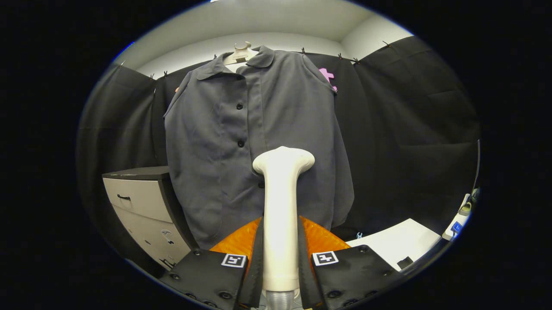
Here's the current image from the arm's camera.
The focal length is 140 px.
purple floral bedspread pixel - Not in this picture
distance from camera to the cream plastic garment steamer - 12.1 cm
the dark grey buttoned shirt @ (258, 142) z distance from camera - 29.5 cm
